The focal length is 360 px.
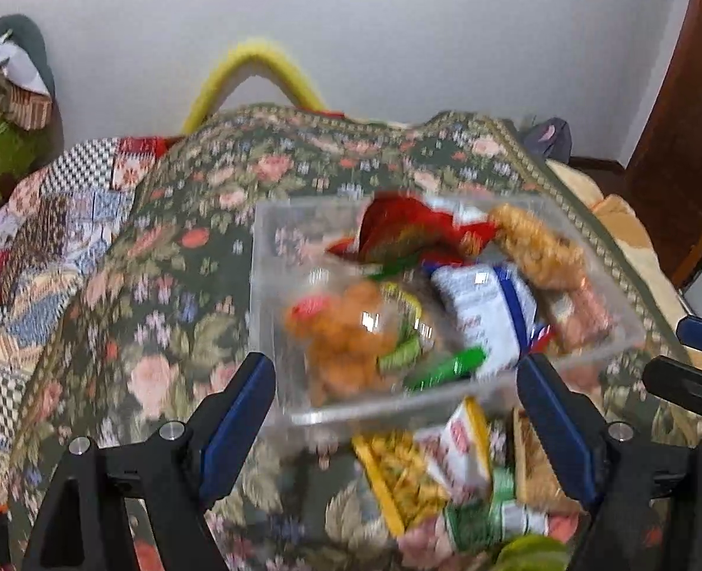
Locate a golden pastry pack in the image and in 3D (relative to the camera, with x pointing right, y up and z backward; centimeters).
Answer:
[538,245], at (12.5, 2.6, -21.8)

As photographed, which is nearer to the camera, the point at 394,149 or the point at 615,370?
the point at 615,370

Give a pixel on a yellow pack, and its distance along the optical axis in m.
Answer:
[403,475], 0.178 m

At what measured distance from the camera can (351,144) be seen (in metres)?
0.57

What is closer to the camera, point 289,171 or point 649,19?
point 289,171

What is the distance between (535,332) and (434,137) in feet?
1.35

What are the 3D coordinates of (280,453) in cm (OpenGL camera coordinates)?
(-4.8, -10.8, -21.3)

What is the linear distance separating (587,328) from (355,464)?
184 millimetres

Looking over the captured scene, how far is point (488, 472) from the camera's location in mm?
161

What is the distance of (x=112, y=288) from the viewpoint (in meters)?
0.30

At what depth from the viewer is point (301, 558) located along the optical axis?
0.17m

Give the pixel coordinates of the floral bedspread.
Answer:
(174, 328)

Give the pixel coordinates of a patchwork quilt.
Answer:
(3, 304)

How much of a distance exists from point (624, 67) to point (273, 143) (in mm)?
1964

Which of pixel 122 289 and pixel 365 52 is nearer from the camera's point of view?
pixel 122 289

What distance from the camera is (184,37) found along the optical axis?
984 millimetres

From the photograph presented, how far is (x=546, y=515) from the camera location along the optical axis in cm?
16.3

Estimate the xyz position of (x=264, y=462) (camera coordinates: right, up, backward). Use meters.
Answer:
(-0.058, -0.113, -0.209)

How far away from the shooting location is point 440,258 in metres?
0.24

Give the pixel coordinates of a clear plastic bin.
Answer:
(268,257)

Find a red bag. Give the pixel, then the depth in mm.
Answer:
(409, 228), 214 mm

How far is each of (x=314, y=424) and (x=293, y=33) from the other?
1.34 meters

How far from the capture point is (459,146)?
1.743 ft
